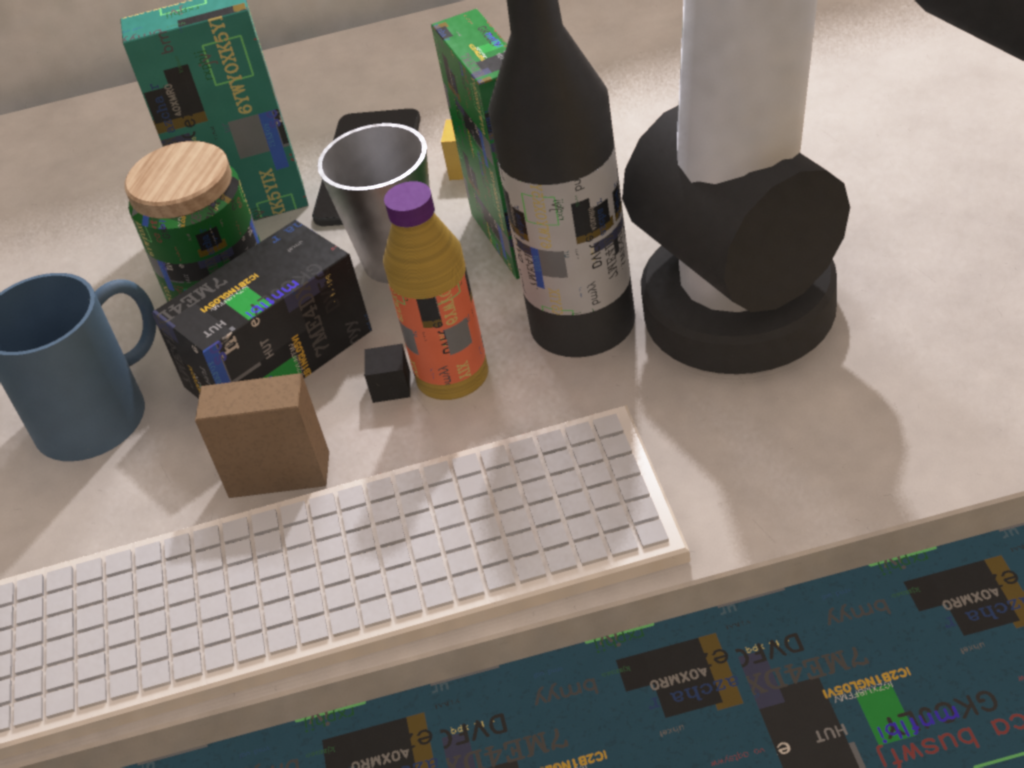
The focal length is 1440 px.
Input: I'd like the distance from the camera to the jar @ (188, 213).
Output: The jar @ (188, 213) sits about 101.1 centimeters away.
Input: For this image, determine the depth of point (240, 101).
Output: Estimated at 109.9 centimeters.
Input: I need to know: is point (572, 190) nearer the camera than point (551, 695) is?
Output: Yep.
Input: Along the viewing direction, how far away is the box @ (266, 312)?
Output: The camera is 97.4 centimeters from the box @ (266, 312).
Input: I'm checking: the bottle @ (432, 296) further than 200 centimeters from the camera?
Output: Nope.
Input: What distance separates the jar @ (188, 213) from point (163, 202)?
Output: I'd say 1.9 centimeters.
